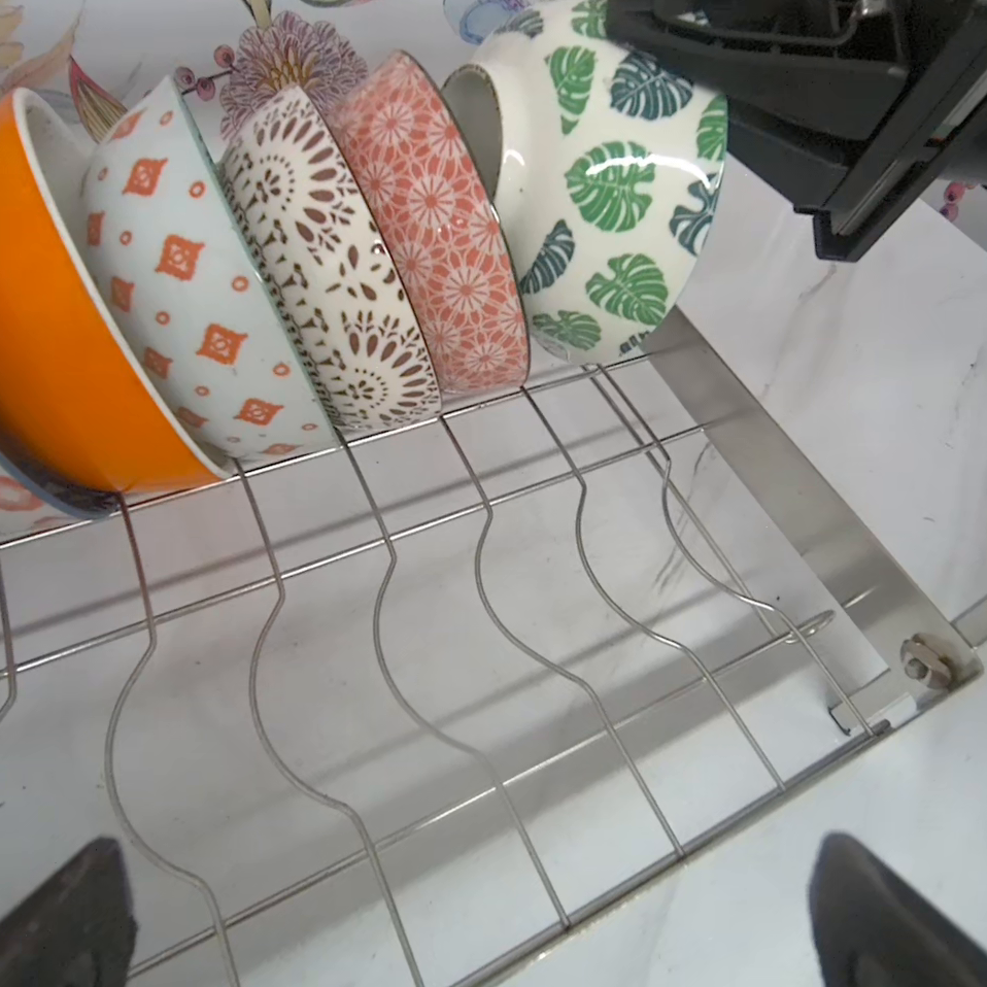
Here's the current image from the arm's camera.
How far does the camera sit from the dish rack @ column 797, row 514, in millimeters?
243 mm
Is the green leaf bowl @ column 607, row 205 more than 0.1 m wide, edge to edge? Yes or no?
No
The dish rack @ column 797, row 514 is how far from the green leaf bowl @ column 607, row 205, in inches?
4.8 in
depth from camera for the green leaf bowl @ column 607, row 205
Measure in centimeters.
19.5 cm
